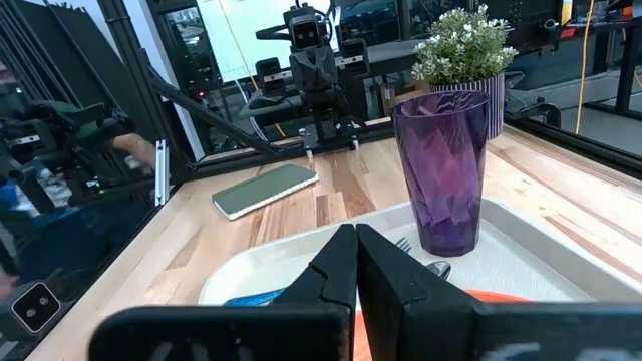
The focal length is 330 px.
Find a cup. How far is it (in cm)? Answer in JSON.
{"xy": [439, 119], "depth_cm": 27.8}
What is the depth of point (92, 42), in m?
2.64
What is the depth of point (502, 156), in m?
0.54
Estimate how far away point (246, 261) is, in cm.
38.7
